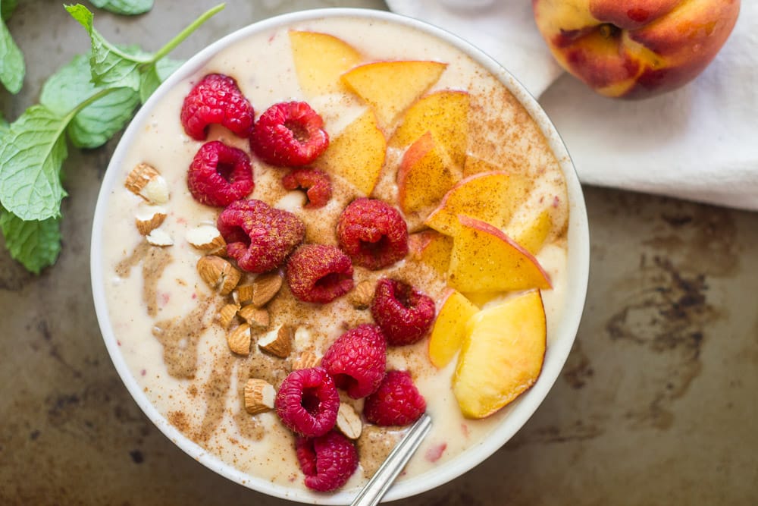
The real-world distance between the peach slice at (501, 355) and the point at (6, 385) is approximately 179 millimeters.
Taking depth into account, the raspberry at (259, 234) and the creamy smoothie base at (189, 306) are 35 millimeters apart.
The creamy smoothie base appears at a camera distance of 301 millimeters.
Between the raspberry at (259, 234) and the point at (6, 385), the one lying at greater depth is the point at (6, 385).
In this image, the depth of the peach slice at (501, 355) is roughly 294 millimeters.
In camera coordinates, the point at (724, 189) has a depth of 336 millimeters.
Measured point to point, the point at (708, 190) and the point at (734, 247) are 27 millimeters apart.
